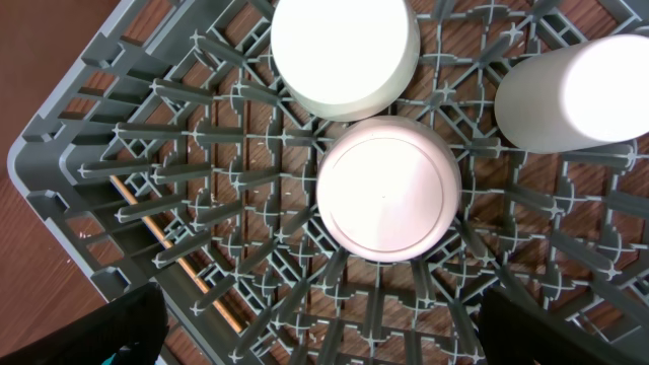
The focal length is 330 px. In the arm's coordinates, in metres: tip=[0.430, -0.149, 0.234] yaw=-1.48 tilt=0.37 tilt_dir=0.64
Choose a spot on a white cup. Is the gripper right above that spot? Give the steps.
White cup: at (573, 92)
Where the gripper would land: (362, 206)
Offset right in the image: about 0.118 m
Offset up in the image: about 0.074 m
Image right, in the arm's axes = (cos(yaw), sin(yaw)) = (cos(-1.48), sin(-1.48)) = (0.091, -0.996)
Image up, in the arm's axes = (-sin(yaw), cos(yaw)) = (0.996, 0.091)
Move = offset right * image right + offset up * image up = 0.118 * (0.091, -0.996) + 0.074 * (0.996, 0.091) = (0.084, -0.111) m
Goal = tip + move = (0.430, -0.149) + (0.084, -0.111) = (0.514, -0.260) m
Distance to move = sqrt(0.084^2 + (-0.111)^2) = 0.139 m
Lined up (within 0.02 m)? 0.139 >= 0.02, so no
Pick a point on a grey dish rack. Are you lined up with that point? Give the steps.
Grey dish rack: at (226, 197)
Where the gripper would land: (362, 206)
Offset right in the image: about -0.155 m
Offset up in the image: about -0.015 m, ignoring height (the point only appears above the landing spot because of the viewpoint)
Image right, in the arm's axes = (cos(yaw), sin(yaw)) = (cos(-1.48), sin(-1.48)) = (0.091, -0.996)
Image up, in the arm's axes = (-sin(yaw), cos(yaw)) = (0.996, 0.091)
Move = offset right * image right + offset up * image up = -0.155 * (0.091, -0.996) + (-0.015) * (0.996, 0.091) = (-0.029, 0.153) m
Goal = tip + move = (0.430, -0.149) + (-0.029, 0.153) = (0.401, 0.004) m
Distance to move = sqrt((-0.029)^2 + 0.153^2) = 0.156 m
Lined up (within 0.02 m)? 0.156 >= 0.02, so no
